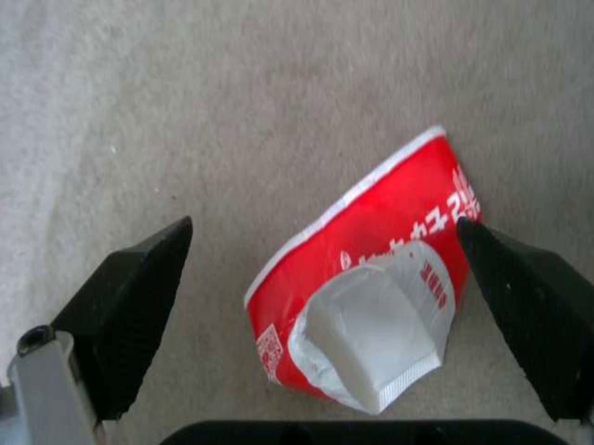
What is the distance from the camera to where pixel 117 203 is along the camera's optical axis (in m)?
0.282

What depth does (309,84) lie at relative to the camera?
214mm

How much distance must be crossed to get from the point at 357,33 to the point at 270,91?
0.224 ft

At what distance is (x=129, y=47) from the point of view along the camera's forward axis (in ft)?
1.005

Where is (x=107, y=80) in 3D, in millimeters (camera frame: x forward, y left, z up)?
(313, 198, 113)

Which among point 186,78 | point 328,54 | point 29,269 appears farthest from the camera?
point 29,269

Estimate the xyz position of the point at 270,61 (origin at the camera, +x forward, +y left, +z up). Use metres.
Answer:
(0.228, 0.020, 0.092)

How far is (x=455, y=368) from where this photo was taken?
0.177 metres

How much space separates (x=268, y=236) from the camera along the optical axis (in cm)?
21.0

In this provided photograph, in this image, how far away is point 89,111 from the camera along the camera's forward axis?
1.040ft

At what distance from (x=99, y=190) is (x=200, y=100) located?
12.9cm

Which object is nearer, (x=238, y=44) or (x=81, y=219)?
(x=238, y=44)

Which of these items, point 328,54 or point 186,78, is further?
point 186,78

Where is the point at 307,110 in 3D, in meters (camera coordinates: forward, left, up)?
(0.211, -0.008, 0.059)

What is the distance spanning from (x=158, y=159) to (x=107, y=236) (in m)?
0.078

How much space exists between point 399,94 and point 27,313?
1.262ft

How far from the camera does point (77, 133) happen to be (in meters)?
0.319

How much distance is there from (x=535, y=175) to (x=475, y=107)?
0.042 m

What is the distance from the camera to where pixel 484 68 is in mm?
175

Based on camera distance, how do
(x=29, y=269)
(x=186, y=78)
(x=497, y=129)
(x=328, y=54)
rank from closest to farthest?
(x=497, y=129) → (x=328, y=54) → (x=186, y=78) → (x=29, y=269)

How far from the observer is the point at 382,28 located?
20.1 centimetres

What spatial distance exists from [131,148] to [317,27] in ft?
0.620
